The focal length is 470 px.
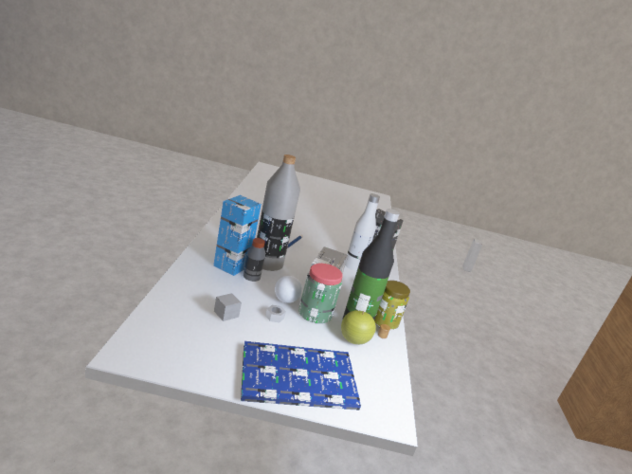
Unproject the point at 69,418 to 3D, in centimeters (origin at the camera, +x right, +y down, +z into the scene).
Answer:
(-89.9, 66.4, 174.1)

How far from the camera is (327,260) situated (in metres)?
1.248

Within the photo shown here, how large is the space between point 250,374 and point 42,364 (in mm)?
1459

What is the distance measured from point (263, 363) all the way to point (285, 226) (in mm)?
417

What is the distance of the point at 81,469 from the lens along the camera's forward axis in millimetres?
1575

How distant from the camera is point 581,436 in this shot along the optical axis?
2214 mm

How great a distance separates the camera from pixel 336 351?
101.7 centimetres

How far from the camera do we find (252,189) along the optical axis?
1.814 m

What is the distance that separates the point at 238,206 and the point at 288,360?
0.408 metres

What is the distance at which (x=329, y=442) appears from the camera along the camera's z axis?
6.208 ft

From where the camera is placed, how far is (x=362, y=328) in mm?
1036

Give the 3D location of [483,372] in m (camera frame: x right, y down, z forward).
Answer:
(0.923, 0.744, 2.549)

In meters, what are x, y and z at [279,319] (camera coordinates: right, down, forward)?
(-0.085, 0.191, 1.083)

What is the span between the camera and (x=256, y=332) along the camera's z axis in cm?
103.8

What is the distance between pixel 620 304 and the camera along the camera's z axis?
2.162 meters

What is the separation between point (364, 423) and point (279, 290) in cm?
38.9
